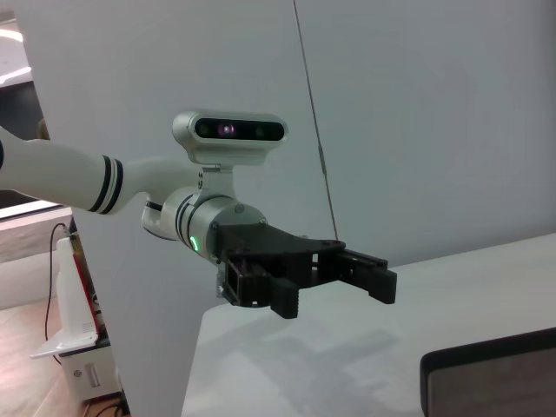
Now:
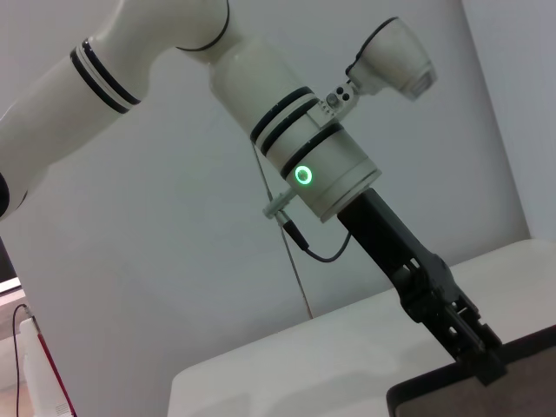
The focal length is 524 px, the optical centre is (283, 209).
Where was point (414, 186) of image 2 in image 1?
[468, 161]
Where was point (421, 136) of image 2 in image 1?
[484, 110]
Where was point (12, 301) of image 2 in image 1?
[51, 219]
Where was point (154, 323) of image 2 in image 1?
[189, 259]
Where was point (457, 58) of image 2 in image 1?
[536, 32]
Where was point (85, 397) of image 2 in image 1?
[117, 319]
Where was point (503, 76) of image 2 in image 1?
out of view
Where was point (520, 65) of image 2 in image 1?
out of view
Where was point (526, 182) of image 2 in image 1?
out of view
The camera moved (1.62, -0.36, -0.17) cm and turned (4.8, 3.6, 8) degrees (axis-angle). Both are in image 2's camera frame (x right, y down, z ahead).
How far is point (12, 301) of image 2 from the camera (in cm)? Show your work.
In image 1: (51, 219)
Lens distortion: small
Without the rotation = (51, 219) rotated by (-4.8, -3.6, -8) degrees = (15, 300)
Shift in x = 15 − 12 = 3 px, too small to triangulate
Depth by eye ≈ 299.1 cm
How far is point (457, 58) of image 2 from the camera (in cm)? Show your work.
In image 1: (536, 32)
Lens distortion: small
Without the rotation = (536, 32) rotated by (-4.8, -3.6, -8) degrees = (468, 54)
Shift in x = 468 − 457 = 11 px
Pixels from centre = 468 − 283 = 185 px
Depth = (focal length × move right − pixels from centre × move ahead) ÷ shift = (524 × 1.62 − 185 × (-0.17)) ÷ 11 = (848.88 − (-31.45)) ÷ 11 = 880.33 ÷ 11 = 80.0 cm
